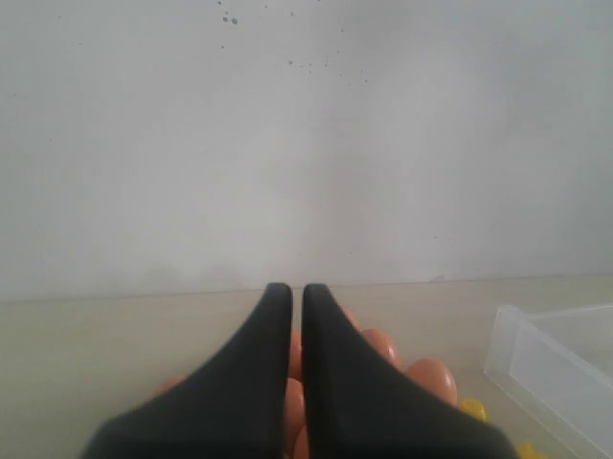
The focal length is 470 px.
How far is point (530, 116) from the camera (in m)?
0.595
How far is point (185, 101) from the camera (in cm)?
51.0
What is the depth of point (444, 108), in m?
0.571
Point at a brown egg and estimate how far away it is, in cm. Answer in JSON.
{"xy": [428, 373], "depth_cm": 33.1}
